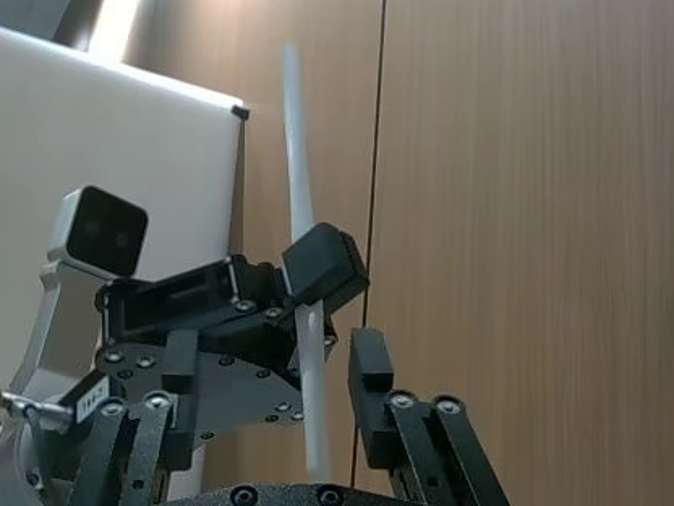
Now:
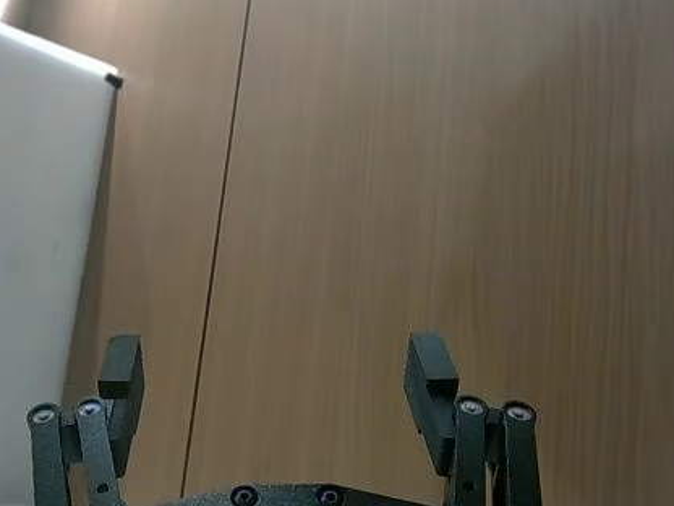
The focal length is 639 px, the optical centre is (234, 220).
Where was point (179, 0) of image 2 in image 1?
[304, 24]
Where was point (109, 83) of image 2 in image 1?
[235, 115]
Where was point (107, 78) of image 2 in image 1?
[233, 110]
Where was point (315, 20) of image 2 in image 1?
[464, 27]
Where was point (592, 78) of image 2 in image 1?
out of view
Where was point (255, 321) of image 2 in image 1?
[418, 359]
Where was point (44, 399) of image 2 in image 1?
hidden
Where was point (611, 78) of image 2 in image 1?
out of view
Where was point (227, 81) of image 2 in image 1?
[365, 102]
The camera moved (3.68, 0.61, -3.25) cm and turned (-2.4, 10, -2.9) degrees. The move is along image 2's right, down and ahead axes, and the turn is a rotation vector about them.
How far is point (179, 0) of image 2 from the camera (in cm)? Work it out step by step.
In image 1: (304, 24)
Lens distortion: small
With the camera's turn undone = (304, 24) rotated by (2.4, -10, 2.9) degrees = (203, -4)
Parallax in x = 203 - 179 = 24 px
Pixels from centre = 203 - 234 = -31 px
Depth = (focal length * move right - pixels from centre * move ahead) / parallax = (639 * 3.68 - (-31) * (-3.25)) / 24 = (2351.52 - 100.75) / 24 = 2250.77 / 24 = 93.8 cm
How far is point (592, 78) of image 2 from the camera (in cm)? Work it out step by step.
In image 1: out of view, so can't triangulate
Depth by eye ~ 40.4 cm
